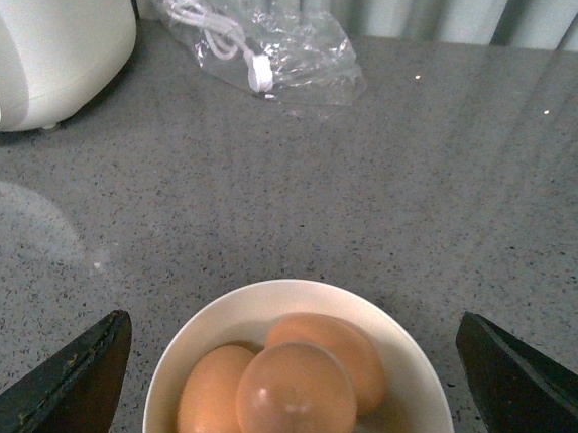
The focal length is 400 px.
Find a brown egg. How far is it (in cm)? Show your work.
Location: (323, 330)
Opposite edges: (284, 318), (386, 392)
Apparent size = sqrt((386 - 284)^2 + (392 - 318)^2) = 126 px
True size: about 5.5 cm
Depth = focal length * true size / apparent size = 400 * 5.5 / 126 = 17.5 cm
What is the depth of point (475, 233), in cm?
27.1
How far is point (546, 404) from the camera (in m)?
0.074
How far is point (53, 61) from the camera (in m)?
0.293
